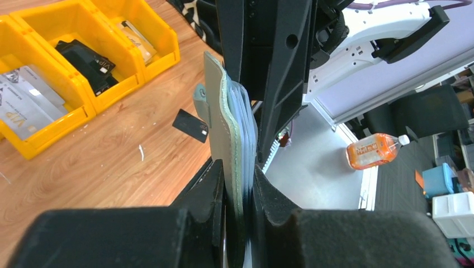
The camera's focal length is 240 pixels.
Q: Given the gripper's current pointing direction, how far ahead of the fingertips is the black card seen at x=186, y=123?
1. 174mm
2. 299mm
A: 2. 299mm
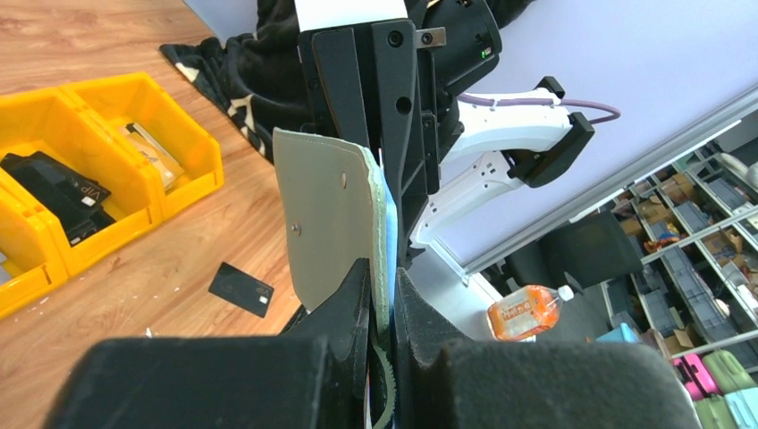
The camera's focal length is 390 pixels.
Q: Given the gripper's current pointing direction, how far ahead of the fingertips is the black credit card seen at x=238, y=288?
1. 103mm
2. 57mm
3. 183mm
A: 3. 183mm
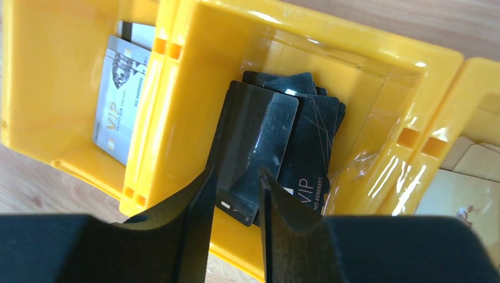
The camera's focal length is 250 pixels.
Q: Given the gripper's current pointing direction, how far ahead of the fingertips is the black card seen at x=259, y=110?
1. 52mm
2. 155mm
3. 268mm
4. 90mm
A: 1. 52mm
